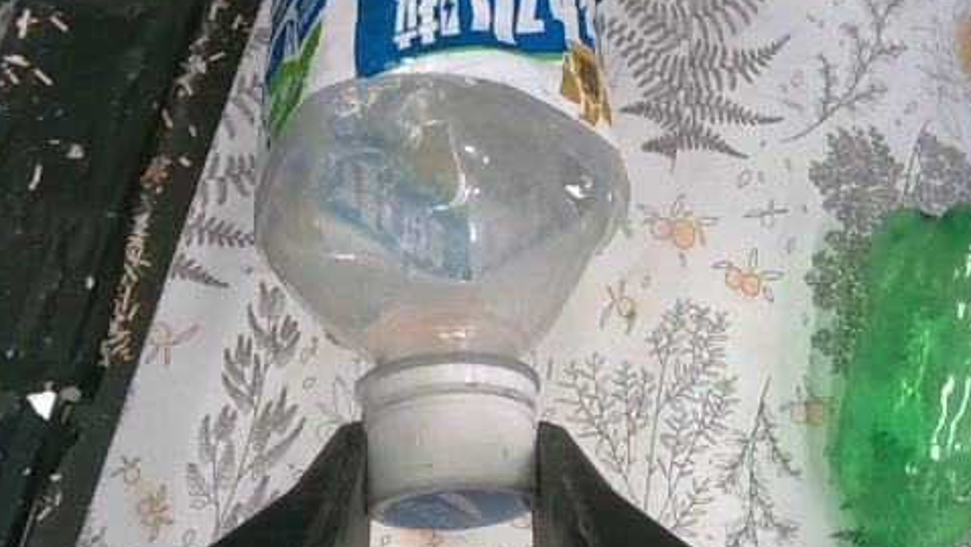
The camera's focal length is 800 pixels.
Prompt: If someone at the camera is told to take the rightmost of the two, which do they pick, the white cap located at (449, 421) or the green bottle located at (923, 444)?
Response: The green bottle

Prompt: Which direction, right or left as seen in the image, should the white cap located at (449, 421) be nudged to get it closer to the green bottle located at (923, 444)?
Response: Right

